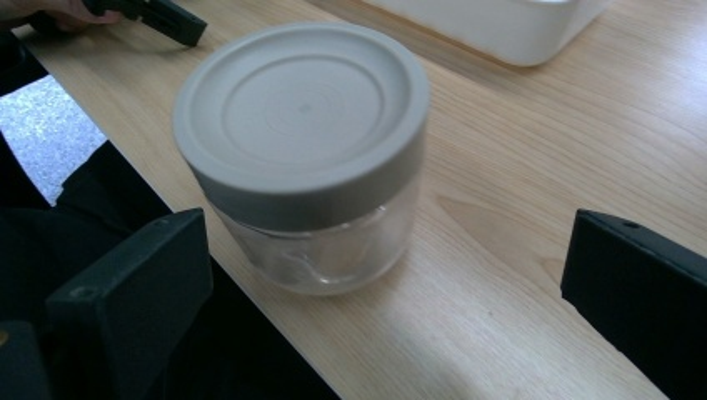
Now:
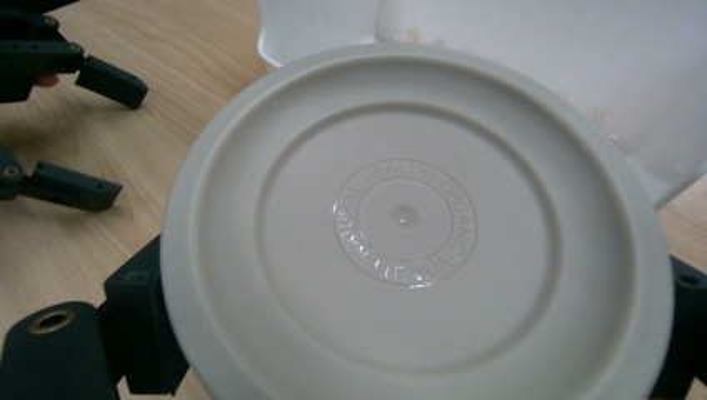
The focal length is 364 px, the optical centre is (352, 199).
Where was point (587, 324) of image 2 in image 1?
out of view
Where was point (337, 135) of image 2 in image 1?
out of view
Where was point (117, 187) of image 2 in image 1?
[203, 23]
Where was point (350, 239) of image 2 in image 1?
out of view
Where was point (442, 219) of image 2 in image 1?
out of view
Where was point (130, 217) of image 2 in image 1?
[212, 50]
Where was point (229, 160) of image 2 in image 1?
out of view
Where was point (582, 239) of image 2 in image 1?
out of view
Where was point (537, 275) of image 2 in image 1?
out of view
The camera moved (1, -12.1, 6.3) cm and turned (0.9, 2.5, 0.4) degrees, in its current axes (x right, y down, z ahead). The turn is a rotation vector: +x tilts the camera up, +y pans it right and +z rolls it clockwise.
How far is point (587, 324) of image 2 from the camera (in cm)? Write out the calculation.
Match in image 1: out of view, so can't triangulate
Depth by eye ≈ 6.3 cm
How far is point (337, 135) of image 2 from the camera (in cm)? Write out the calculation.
Match in image 1: out of view, so can't triangulate
Depth by eye ≈ 8.5 cm
